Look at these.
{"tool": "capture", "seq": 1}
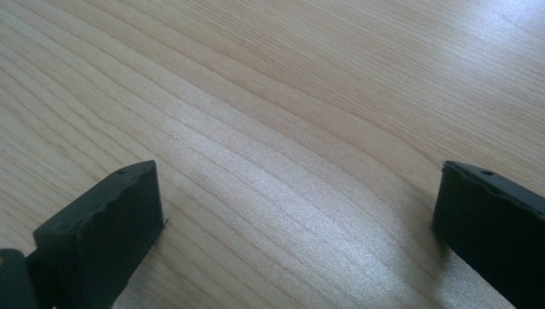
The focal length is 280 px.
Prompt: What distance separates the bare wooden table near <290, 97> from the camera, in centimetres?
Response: Approximately 12.1 centimetres.

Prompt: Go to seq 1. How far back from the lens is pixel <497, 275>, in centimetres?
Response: Approximately 6.7 centimetres.

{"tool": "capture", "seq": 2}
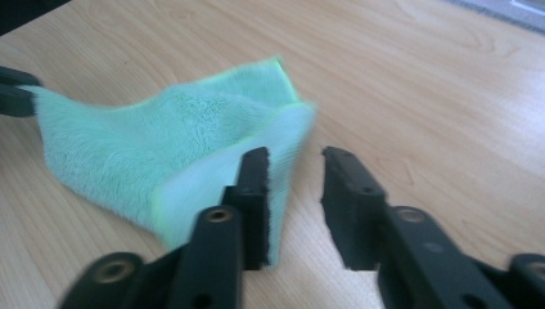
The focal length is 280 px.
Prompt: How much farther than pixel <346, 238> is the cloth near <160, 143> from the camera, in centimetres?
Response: Approximately 14.9 centimetres.

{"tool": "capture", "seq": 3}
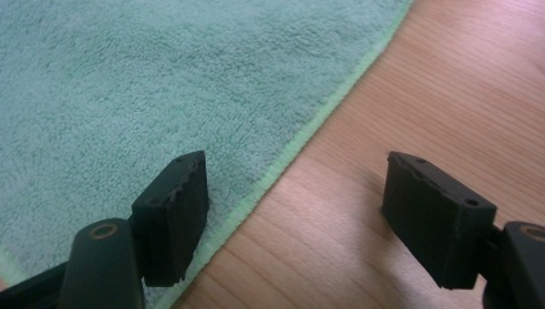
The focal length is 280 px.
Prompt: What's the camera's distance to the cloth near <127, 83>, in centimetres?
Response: Approximately 11.5 centimetres.

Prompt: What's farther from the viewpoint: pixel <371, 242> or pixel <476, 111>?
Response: Pixel <476, 111>.

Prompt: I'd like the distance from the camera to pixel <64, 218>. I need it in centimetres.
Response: Approximately 9.1 centimetres.

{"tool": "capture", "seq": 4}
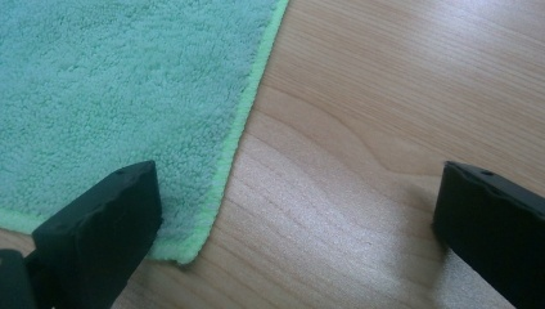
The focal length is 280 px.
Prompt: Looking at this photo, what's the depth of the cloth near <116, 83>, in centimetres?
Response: Approximately 10.9 centimetres.

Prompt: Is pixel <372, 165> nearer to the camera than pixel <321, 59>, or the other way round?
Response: Pixel <372, 165>.

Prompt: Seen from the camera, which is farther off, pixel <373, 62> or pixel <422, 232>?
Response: Pixel <373, 62>.

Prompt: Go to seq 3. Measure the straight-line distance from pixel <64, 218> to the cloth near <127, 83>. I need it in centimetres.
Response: Approximately 5.7 centimetres.

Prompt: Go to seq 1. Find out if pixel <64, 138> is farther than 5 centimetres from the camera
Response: Yep.

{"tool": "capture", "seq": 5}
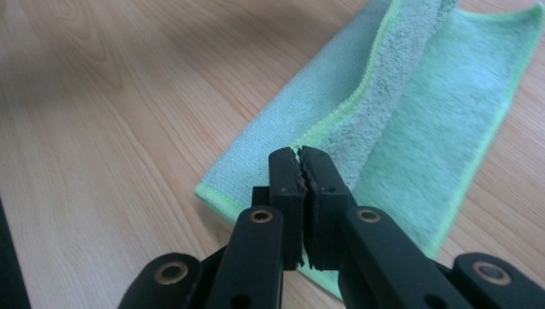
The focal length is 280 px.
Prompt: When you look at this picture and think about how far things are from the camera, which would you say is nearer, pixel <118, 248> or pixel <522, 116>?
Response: Pixel <118, 248>.

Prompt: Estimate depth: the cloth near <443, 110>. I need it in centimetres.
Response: Approximately 19.0 centimetres.

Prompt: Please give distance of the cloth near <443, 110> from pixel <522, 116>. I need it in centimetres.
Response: Approximately 4.9 centimetres.

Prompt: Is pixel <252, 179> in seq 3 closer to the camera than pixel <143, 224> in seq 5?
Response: Yep.

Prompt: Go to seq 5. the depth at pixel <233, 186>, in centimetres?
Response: Approximately 16.8 centimetres.

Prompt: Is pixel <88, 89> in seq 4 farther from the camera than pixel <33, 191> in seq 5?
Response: Nope.

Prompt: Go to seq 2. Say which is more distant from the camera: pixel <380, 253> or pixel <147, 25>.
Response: Pixel <147, 25>.

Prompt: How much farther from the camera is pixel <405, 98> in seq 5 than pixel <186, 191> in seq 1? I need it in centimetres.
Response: 9.4 centimetres.

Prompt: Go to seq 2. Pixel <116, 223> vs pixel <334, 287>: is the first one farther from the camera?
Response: Yep.

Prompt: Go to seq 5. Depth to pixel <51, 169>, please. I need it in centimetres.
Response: Approximately 18.7 centimetres.

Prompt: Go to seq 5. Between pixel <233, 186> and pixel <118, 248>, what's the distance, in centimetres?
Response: Approximately 7.3 centimetres.

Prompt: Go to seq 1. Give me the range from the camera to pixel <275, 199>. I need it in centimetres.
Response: Approximately 10.1 centimetres.

